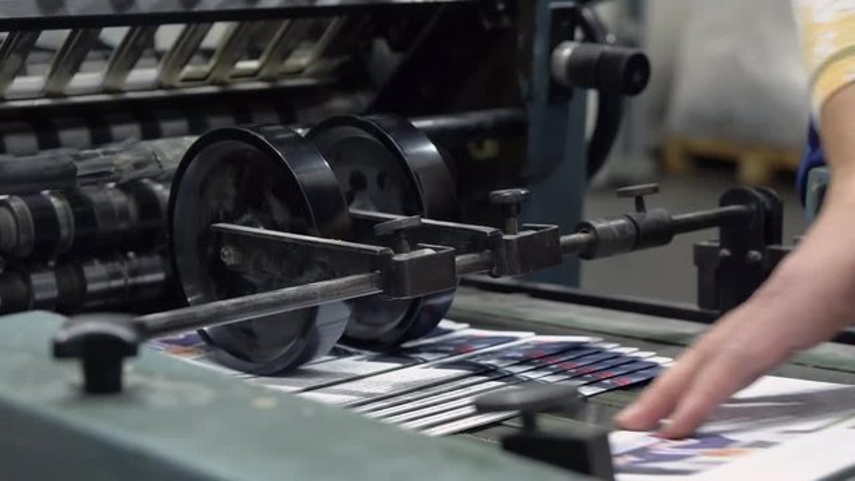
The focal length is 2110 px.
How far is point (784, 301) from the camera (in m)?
1.499
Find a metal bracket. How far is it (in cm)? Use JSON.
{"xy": [481, 239], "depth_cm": 175.5}
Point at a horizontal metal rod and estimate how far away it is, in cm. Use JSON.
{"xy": [257, 305], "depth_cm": 158.9}
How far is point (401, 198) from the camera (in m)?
1.919
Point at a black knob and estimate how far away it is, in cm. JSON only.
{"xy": [531, 401], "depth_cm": 131.8}
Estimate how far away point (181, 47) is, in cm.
215.0
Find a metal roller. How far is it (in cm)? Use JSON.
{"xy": [265, 202], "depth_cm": 186.0}
